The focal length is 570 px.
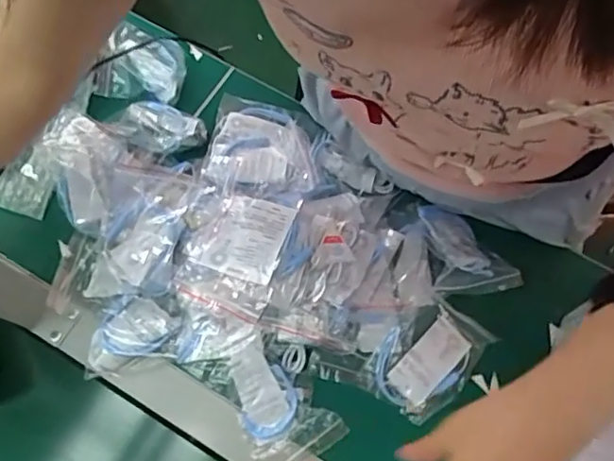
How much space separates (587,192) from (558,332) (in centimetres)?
13.7

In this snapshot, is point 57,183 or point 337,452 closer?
point 337,452

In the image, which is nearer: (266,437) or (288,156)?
(266,437)

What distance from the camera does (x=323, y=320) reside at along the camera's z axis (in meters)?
0.515

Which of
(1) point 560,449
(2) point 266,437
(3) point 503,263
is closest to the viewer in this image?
(1) point 560,449

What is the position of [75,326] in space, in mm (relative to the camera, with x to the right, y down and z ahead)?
(-215, 89, 533)

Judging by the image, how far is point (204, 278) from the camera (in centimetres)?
51.0

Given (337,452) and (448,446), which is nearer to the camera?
(448,446)

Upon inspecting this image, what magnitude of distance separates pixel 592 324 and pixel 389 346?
21.8cm

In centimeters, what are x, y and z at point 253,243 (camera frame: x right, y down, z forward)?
(-4.7, 1.1, 51.0)

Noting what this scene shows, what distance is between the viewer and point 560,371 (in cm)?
32.7

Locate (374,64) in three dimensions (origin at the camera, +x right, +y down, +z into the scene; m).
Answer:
(0.032, -0.078, 0.272)

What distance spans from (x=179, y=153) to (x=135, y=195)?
0.061 m

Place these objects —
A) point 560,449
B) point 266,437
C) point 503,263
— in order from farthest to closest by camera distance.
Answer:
point 503,263 > point 266,437 > point 560,449

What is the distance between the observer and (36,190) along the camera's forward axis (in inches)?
22.41

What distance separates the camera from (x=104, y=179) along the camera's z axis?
548mm

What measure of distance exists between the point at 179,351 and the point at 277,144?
0.729 feet

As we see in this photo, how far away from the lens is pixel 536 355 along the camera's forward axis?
0.539 metres

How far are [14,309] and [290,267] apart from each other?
0.292 meters

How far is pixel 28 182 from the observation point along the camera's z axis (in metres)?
0.567

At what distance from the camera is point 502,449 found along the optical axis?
0.332m

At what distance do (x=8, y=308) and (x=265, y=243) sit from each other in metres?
0.280

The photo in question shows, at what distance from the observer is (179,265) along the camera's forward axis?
524mm
